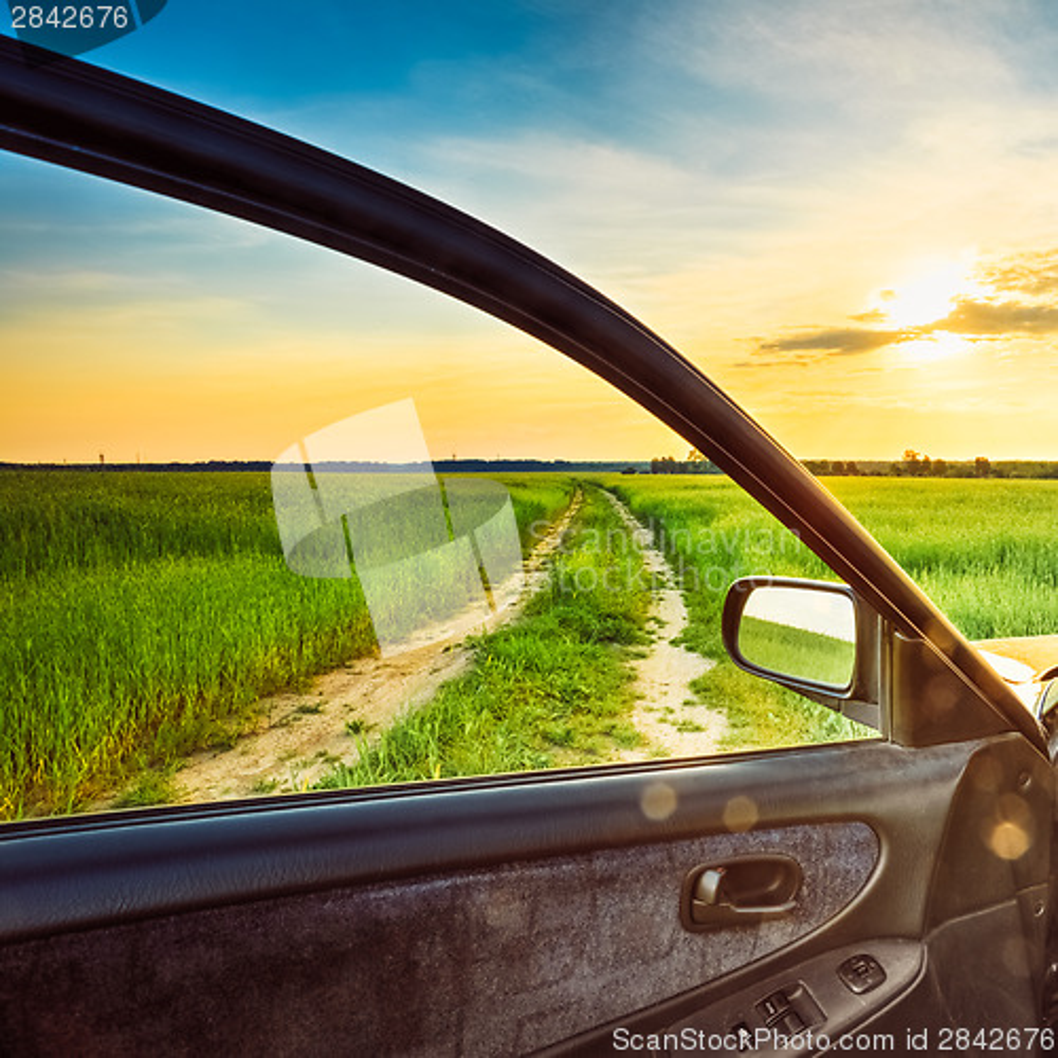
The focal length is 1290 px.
Operator: Is pixel (923, 690) less than 0.62 metres from the camera?
Robot: No
Operator: Not the pixel distance, the real one: how far is the door handle seen at (741, 891) from the mirror housing seen at (809, 642)? Roughly is fine. Reply in plain English.
Robot: roughly 0.3 metres
Operator: I'm wondering how far pixel (481, 790) is from pixel (680, 779). Roughly is fine. Reply in plain English.
Robot: That's roughly 0.2 metres.
